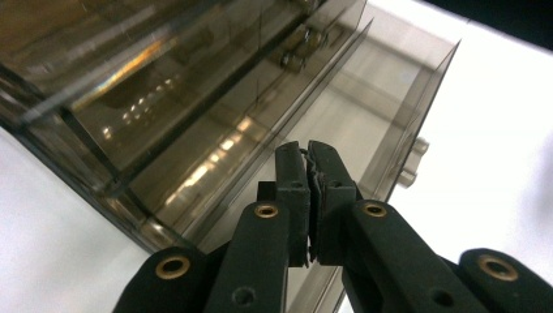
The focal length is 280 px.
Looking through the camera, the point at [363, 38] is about 9in away.
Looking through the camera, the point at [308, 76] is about 8in away.
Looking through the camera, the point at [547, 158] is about 8in away.
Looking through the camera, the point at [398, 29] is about 9in away.
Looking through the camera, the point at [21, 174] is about 6in away.
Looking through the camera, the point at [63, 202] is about 6in away.
